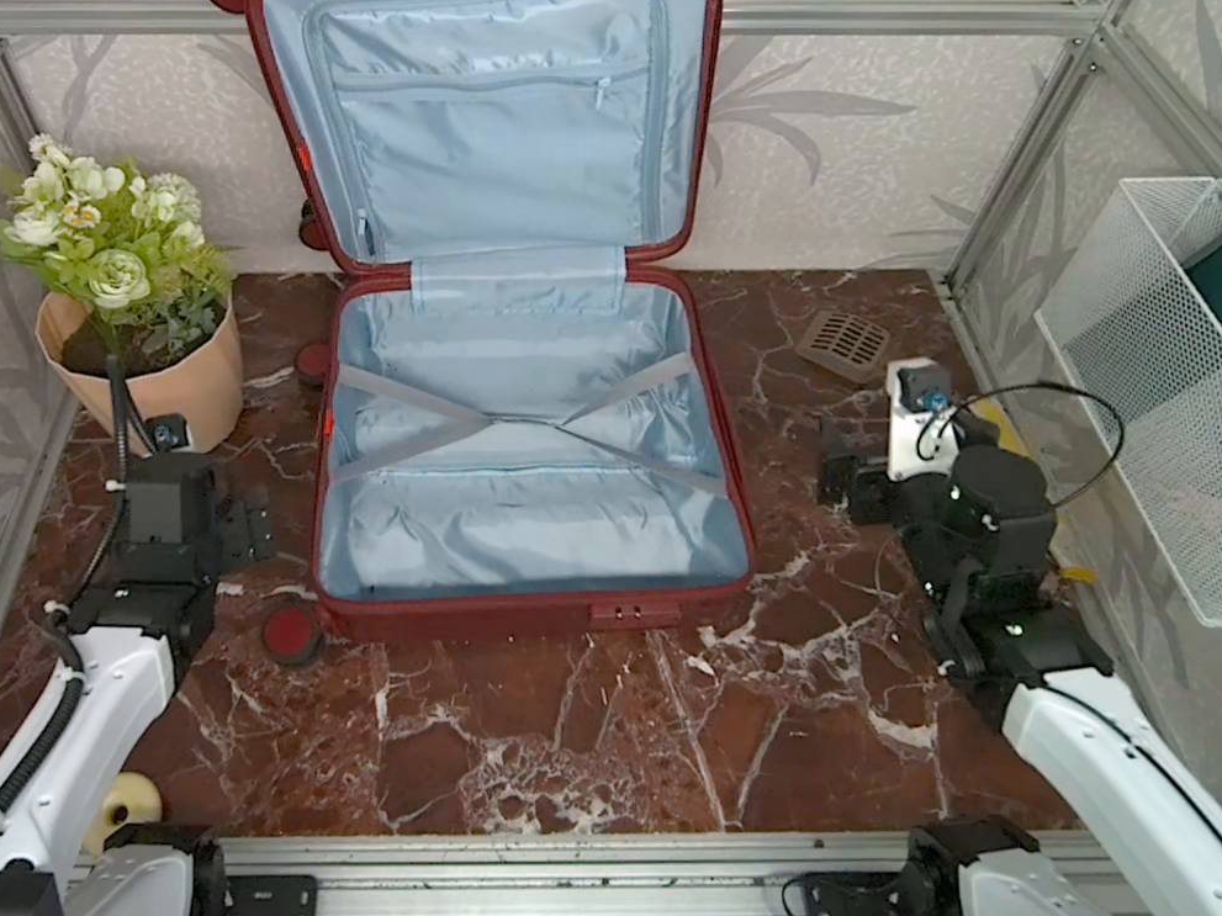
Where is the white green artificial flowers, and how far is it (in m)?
(168, 278), 0.980 m
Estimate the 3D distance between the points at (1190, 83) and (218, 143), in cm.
103.6
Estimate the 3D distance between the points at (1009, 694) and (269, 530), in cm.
58.0
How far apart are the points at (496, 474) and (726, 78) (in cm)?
52.9
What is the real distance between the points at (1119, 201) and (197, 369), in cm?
86.8
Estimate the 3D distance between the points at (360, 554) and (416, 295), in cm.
30.9
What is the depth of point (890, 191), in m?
1.178
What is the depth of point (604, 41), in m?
0.839
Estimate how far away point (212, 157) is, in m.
1.124
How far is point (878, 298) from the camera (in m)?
1.216
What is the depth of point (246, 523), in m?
0.791
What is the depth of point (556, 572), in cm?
95.4
